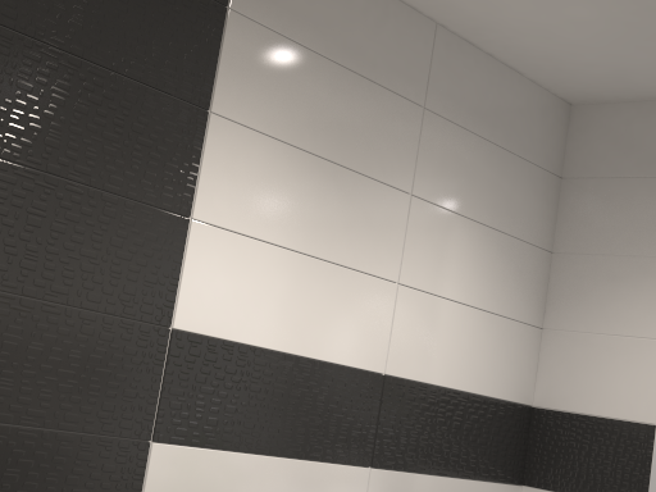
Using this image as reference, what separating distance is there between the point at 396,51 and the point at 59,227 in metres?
1.36

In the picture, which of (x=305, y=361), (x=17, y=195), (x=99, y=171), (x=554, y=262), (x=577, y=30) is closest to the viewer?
(x=17, y=195)

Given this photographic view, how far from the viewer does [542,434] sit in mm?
4107

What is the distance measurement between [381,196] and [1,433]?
144 centimetres

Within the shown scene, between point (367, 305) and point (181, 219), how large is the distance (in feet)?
2.61

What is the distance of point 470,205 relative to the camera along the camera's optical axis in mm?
3809

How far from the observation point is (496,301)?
395 centimetres

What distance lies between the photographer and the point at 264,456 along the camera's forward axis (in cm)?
307

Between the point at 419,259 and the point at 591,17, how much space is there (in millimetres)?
883

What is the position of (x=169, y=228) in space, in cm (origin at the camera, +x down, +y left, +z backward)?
(-4, 39, -278)

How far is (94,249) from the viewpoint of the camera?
2.60m

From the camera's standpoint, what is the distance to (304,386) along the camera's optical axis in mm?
3190

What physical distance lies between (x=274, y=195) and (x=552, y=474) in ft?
5.35

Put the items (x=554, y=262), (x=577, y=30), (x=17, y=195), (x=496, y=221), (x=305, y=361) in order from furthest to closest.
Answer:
(x=554, y=262) > (x=496, y=221) > (x=577, y=30) > (x=305, y=361) > (x=17, y=195)

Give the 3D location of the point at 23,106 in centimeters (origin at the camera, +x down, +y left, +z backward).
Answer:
(-30, 67, -244)

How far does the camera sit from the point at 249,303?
301 cm

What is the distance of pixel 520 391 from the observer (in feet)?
13.4

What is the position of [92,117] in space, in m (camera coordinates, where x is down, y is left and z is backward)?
(-0.30, 0.54, -2.58)

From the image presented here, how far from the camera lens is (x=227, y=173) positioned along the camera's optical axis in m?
2.93

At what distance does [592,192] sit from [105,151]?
2.14 meters

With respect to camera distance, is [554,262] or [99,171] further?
[554,262]

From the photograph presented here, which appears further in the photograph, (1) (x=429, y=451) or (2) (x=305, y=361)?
(1) (x=429, y=451)

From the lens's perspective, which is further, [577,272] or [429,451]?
[577,272]
